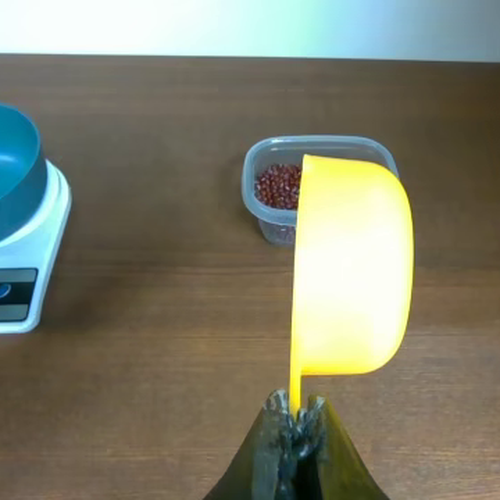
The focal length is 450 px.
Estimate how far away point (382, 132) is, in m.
0.630
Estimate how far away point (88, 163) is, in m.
0.561
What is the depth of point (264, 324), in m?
0.442
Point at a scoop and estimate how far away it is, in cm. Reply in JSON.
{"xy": [354, 247], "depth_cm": 10.3}
